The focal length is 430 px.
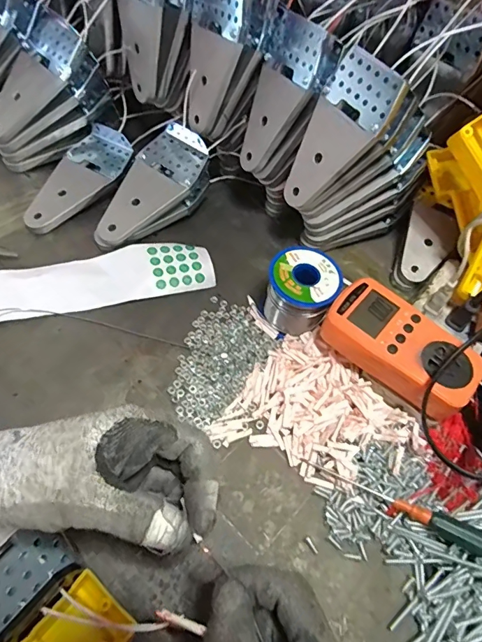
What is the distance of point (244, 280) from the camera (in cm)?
44.5

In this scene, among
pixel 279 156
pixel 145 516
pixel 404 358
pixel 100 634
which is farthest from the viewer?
pixel 279 156

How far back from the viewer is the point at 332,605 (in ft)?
0.988

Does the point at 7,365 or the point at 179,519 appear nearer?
the point at 179,519

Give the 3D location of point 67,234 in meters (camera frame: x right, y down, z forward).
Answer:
(-0.181, -0.090, 0.450)

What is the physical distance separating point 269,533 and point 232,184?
38.5 centimetres

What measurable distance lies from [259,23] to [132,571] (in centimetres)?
46.5

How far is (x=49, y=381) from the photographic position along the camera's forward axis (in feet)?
1.199

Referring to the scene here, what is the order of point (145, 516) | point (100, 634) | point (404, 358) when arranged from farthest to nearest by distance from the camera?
point (404, 358), point (100, 634), point (145, 516)

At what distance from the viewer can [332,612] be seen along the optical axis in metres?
0.299

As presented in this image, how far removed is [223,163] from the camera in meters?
0.518

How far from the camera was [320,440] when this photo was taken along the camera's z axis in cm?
35.1

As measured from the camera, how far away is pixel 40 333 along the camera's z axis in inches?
15.02

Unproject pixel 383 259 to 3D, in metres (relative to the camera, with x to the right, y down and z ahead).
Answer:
(0.164, -0.071, 0.492)

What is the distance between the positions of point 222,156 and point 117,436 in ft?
1.210

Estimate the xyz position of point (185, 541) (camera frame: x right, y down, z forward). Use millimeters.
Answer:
(-29, 115, 224)

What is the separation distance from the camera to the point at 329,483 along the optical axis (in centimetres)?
34.4

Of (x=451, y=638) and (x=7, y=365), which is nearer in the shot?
(x=451, y=638)

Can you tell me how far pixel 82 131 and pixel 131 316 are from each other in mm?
245

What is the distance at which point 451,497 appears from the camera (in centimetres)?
33.2

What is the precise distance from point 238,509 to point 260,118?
35.8cm

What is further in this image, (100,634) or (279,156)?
(279,156)

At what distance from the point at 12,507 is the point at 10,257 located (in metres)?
0.282
